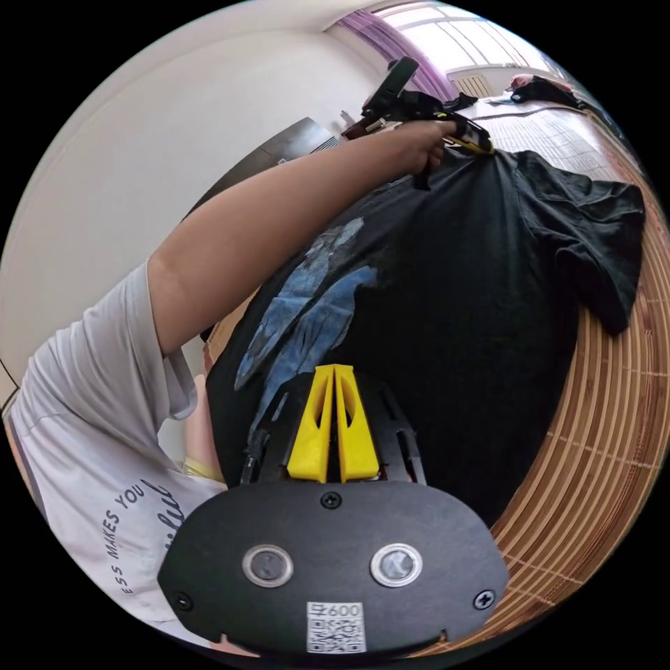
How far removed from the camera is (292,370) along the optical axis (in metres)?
0.326

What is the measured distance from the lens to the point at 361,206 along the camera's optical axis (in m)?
0.477

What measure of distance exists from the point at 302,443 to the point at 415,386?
15.4cm

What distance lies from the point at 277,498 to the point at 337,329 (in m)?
0.267

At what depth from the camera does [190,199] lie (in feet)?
3.692

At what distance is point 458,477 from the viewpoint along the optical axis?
121 millimetres

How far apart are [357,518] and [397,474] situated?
21mm

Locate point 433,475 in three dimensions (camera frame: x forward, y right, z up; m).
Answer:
(0.136, 0.087, -0.114)

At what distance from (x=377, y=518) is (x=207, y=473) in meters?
0.649

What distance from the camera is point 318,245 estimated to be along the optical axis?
0.506 metres

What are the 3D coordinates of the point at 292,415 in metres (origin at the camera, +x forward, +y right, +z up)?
(0.077, -0.017, -0.029)

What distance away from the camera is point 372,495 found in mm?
43

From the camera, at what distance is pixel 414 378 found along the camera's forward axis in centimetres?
19.1

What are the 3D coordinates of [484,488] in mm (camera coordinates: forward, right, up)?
(102, 119, -113)

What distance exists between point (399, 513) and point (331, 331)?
276 mm

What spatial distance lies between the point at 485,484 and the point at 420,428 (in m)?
0.079

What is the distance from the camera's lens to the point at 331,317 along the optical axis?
1.042 ft

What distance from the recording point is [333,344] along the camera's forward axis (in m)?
0.292
